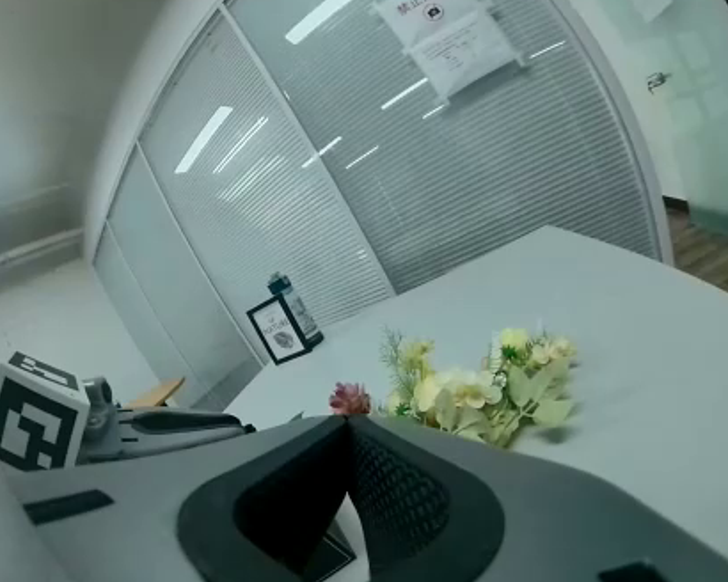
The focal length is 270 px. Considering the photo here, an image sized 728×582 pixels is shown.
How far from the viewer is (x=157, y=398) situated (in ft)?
4.642

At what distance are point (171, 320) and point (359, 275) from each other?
1.905 m

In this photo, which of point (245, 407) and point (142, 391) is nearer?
point (245, 407)

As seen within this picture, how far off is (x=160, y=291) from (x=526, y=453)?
2.557m

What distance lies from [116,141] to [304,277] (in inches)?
79.73

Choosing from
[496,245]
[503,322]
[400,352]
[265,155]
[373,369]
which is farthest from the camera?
[265,155]

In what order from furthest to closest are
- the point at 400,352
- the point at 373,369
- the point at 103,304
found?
the point at 103,304, the point at 373,369, the point at 400,352

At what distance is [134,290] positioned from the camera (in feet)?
7.073

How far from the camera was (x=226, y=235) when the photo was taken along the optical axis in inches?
55.43

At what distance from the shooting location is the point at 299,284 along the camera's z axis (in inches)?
53.06

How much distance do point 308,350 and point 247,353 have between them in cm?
118.8

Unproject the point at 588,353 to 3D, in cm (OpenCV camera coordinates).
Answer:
(25.7, 7.3, 25.5)

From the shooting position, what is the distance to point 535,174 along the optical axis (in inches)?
31.58

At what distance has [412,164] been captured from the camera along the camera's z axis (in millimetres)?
938

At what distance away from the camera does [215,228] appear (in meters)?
1.419

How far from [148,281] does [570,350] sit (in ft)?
8.970

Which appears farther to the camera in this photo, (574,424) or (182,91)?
(182,91)

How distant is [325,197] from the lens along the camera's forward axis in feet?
3.632

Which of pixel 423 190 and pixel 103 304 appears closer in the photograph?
pixel 423 190

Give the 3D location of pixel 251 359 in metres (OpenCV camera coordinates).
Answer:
(-0.792, 0.487, 1.774)

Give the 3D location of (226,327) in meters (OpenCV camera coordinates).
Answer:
(-0.961, 0.260, 1.739)

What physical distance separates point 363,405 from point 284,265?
44.34 inches

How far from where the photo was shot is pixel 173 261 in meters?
1.707
